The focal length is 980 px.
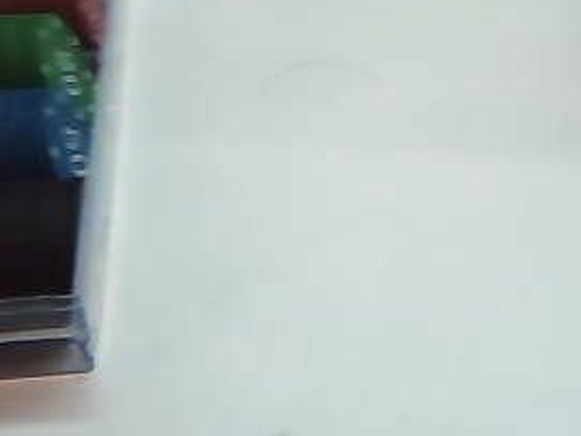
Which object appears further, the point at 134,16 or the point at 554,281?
the point at 134,16

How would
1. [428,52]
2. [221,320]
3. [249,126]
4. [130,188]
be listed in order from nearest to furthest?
[221,320] → [130,188] → [249,126] → [428,52]

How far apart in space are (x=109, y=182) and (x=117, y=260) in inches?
1.21

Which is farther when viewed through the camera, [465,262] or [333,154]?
[333,154]

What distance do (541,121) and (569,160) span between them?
0.070 feet

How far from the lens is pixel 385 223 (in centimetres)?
29.4

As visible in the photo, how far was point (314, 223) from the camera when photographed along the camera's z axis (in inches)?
11.62

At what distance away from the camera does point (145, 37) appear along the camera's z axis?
1.210ft

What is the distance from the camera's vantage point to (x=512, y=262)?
28.1 cm

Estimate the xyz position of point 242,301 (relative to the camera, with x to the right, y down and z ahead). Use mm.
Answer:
(-13, 23, 275)

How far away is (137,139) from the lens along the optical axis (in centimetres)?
32.7

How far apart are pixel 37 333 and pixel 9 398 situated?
0.82 inches

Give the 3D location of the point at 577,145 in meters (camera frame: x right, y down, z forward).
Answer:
(0.095, -0.024, 0.317)

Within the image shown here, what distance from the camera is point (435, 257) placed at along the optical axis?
0.931 ft

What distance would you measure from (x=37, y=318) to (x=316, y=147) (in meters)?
0.112

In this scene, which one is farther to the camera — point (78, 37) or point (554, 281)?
point (78, 37)

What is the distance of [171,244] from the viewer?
291 millimetres

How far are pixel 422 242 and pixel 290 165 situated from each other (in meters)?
0.053

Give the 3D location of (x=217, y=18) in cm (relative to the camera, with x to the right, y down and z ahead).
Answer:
(-2.9, -7.7, 37.8)

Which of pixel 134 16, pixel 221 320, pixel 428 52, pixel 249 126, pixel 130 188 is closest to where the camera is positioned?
pixel 221 320

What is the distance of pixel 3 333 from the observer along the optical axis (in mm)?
245

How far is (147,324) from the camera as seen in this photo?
270 mm
